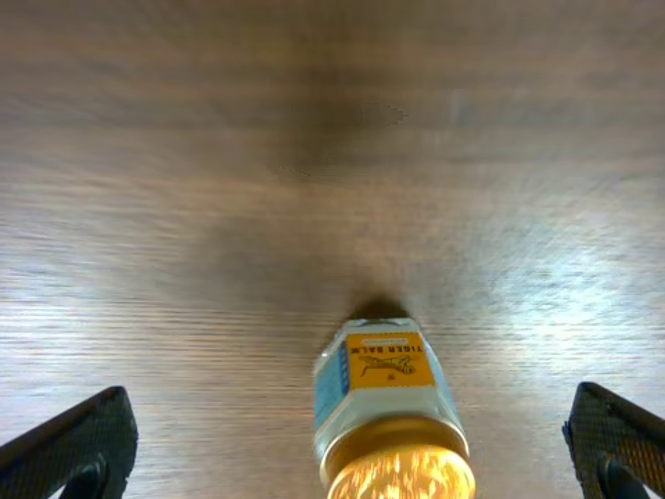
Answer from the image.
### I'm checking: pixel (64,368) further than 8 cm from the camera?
Yes.

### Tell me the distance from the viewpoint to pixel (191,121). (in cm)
Pixel (191,121) sits about 11.3 cm away.

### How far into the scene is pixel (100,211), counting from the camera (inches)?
Roughly 4.9 in from the viewpoint.

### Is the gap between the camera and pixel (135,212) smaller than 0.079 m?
No.

